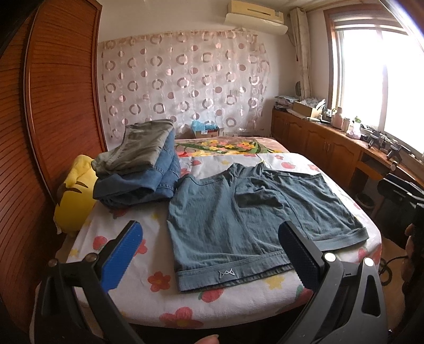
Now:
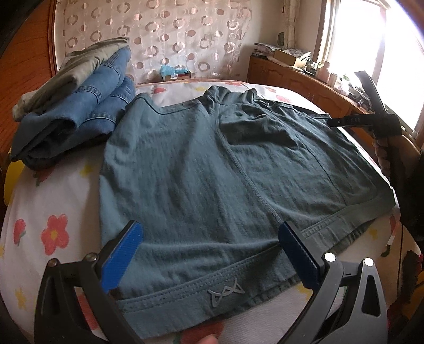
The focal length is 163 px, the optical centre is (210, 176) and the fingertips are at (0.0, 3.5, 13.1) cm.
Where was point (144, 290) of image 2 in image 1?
[192, 267]
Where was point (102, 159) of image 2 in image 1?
[167, 212]
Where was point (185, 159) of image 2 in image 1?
[213, 215]
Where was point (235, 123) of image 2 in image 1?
[243, 194]
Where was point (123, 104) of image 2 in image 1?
[175, 177]
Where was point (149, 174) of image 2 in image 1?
[194, 222]
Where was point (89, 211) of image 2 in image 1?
[161, 237]
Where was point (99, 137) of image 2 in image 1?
[164, 198]
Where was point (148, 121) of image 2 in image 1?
[192, 191]
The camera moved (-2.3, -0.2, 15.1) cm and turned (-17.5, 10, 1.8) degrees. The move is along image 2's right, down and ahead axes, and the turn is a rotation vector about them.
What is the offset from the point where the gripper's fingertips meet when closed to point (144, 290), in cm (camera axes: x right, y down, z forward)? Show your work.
Match in image 1: (192, 267)
Lens distortion: significant, but it mostly cancels in the depth
Without the rotation = (192, 267) rotated by (17.5, -10, -1.8) degrees = (168, 212)
Parallax in y = 212 - 290 = -78 px
Pixels from centre = 212 - 176 = 36 px
Depth = (focal length × move down - pixels from centre × move ahead) / parallax = (163 × (-0.2) - 36 × 15.1) / (-78) = (-32.6 - 543.6) / (-78) = -576.2 / (-78) = 7.4 cm
Right of the camera ≈ -4.0 cm
Down from the camera ≈ 6.9 cm
Offset = (right, down, depth) - fingertips = (-4.0, 6.9, 7.4) - (0.0, 3.5, 13.1) = (-4.0, 3.4, -5.7) cm
If I closed now, would that point be between the fingertips? no
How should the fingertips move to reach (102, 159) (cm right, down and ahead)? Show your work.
Match in image 1: (167, 212)
Lens distortion: too large to triangulate
Estimated depth ≈ 14.4 cm
Right of the camera ≈ -11.4 cm
Down from the camera ≈ -1.7 cm
Offset = (right, down, depth) - fingertips = (-11.4, -1.7, 14.4) - (0.0, 3.5, 13.1) = (-11.4, -5.2, 1.3) cm
If I closed now, would that point be between the fingertips? no
